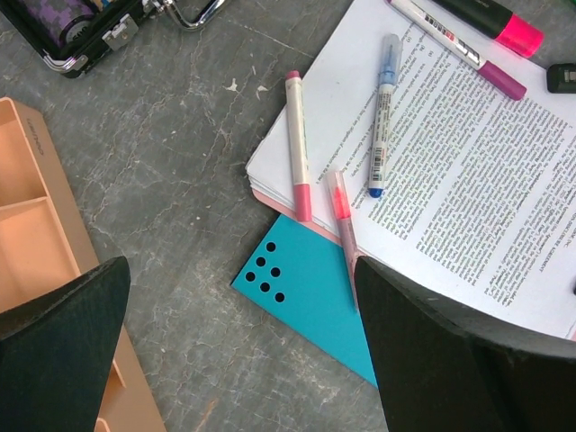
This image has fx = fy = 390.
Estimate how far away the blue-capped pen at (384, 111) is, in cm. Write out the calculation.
Physical span ≈ 13.6 cm
Edge pixels: (376, 197), (393, 34)
Span in the image = √((393 − 376)² + (197 − 34)²) = 164 px
Distance from the camera = focal length × physical span ÷ span in the image = 390 × 13.6 ÷ 164 = 32.3 cm
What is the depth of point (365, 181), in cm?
32.5
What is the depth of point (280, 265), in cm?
32.4
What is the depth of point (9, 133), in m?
0.337
